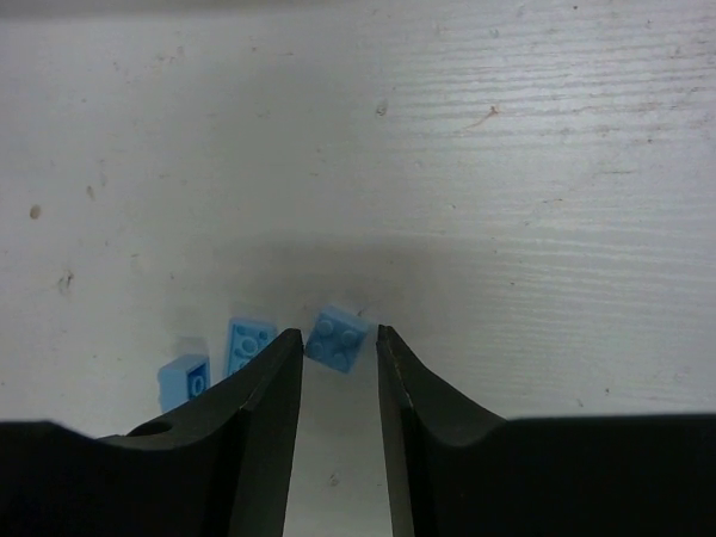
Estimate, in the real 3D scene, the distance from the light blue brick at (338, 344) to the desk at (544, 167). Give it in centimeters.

roughly 8.3 centimeters

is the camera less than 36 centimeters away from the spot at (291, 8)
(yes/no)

yes

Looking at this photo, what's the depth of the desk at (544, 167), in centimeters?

roughly 13.9 centimeters

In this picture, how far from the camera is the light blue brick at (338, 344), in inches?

roughly 6.0 inches

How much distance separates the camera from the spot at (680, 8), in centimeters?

roughly 12.8 centimeters

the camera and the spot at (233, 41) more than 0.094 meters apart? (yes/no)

yes

